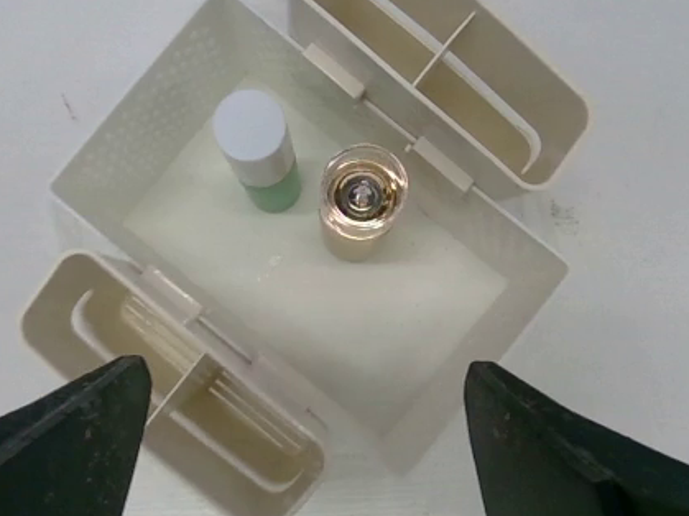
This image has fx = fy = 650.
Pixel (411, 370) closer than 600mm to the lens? yes
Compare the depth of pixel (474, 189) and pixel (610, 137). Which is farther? pixel (610, 137)
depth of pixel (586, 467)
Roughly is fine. 83mm
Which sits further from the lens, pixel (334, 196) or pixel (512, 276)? pixel (512, 276)
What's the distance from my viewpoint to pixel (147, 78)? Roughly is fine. 285mm
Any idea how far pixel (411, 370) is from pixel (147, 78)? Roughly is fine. 206mm
